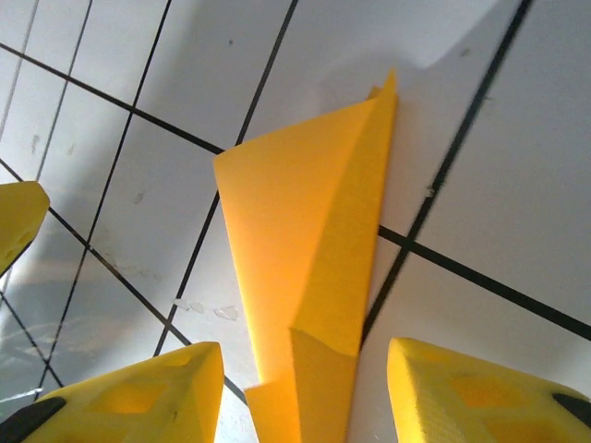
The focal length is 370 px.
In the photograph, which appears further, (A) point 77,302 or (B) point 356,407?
(A) point 77,302

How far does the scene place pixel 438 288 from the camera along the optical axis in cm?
13.1

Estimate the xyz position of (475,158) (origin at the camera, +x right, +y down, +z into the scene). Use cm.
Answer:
(6.4, -2.4, 12.8)

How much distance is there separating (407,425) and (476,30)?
132 millimetres

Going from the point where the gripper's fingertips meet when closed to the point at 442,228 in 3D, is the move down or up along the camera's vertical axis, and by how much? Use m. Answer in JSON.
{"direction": "up", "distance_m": 0.033}

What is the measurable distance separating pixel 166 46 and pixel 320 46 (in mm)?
114

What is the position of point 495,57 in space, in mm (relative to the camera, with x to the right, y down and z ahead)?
(70, -59, 127)

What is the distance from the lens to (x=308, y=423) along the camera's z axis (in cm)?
14.0

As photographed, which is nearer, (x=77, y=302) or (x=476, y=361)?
(x=476, y=361)

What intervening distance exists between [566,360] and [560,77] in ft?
0.293

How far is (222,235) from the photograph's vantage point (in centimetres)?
18.9

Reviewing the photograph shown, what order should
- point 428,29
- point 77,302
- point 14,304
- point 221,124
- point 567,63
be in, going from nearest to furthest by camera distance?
point 567,63
point 428,29
point 221,124
point 77,302
point 14,304

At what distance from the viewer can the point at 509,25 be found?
126 mm

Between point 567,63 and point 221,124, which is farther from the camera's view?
point 221,124

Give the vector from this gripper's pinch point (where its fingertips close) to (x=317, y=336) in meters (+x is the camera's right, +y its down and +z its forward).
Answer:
(0.006, 0.008, 0.046)

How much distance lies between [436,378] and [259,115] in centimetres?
14.8

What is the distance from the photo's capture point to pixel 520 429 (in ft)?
0.187

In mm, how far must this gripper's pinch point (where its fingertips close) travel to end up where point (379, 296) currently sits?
59

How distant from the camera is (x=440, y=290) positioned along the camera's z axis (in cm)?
13.1

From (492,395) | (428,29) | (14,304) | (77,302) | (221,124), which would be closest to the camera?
(492,395)

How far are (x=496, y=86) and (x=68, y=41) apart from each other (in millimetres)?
321

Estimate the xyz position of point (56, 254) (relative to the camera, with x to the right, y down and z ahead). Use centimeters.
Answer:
(-18.3, 2.2, 27.7)

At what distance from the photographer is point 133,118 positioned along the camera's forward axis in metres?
0.238

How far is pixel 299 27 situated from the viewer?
0.567 ft

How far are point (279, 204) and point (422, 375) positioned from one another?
0.099 m

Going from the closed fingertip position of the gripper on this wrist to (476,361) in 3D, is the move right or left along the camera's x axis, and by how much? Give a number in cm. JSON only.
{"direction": "right", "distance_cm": 3.6}

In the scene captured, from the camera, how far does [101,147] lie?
0.840 ft
